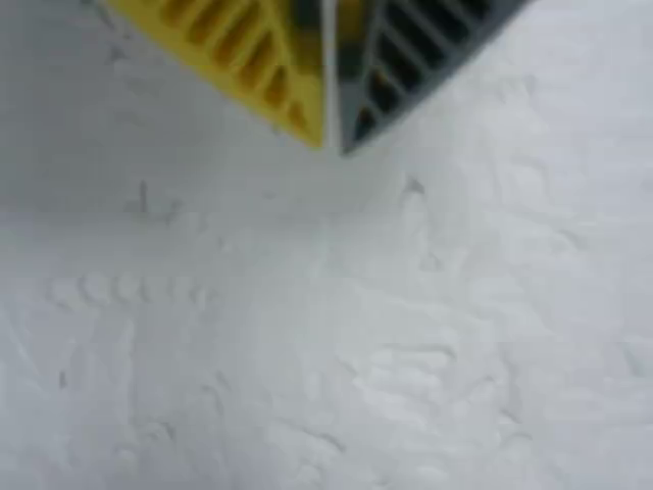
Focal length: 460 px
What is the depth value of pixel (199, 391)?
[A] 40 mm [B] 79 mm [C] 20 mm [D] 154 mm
[D] 154 mm
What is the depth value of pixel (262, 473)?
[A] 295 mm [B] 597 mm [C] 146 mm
[C] 146 mm
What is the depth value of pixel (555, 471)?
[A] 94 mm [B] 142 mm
[B] 142 mm
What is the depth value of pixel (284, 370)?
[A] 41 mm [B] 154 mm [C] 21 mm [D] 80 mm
[B] 154 mm
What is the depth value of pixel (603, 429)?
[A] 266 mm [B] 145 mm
[B] 145 mm
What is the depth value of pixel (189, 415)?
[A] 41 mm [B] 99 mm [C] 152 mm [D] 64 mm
[C] 152 mm
